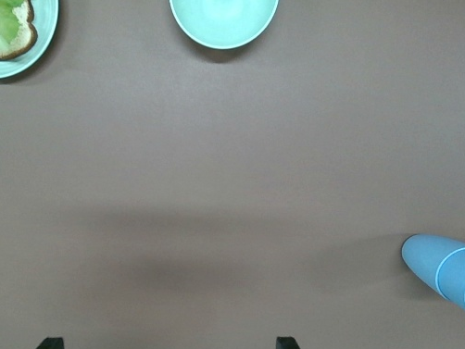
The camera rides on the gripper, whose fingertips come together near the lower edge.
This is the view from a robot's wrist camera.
does the gripper need to shift left to line up with the sky-blue cup at (x=448, y=265)
No
How much distance separates the camera from the sky-blue cup at (x=448, y=265)? Use inches. Leave out the unit.
17.7
